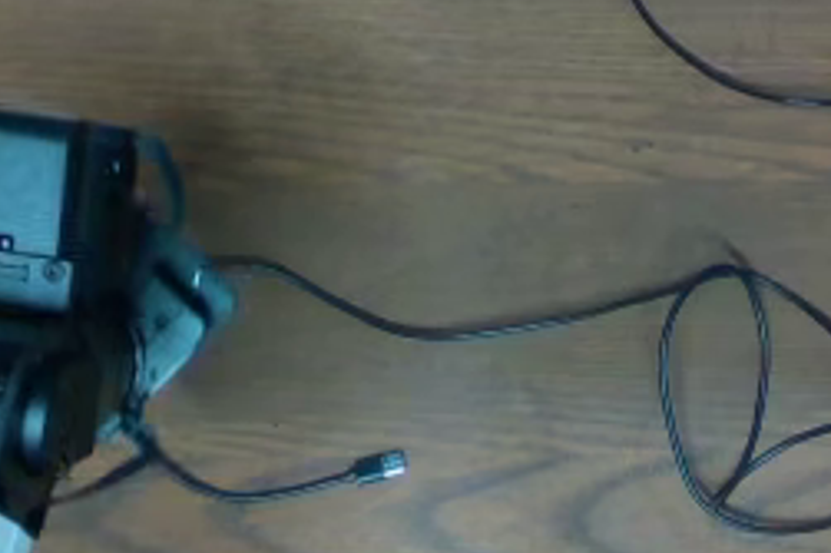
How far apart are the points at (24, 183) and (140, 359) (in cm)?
14.6
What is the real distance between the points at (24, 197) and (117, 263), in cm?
5.1
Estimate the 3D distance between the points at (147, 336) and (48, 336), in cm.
16.4
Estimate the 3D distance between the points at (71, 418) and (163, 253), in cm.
17.7
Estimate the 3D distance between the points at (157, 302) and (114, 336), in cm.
4.7
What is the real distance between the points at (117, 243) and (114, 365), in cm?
5.5
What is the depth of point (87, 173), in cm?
53.7
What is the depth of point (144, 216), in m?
0.669
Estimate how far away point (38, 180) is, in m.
0.516
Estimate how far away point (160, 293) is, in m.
0.645
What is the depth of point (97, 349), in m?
0.561
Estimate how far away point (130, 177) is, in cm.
55.7
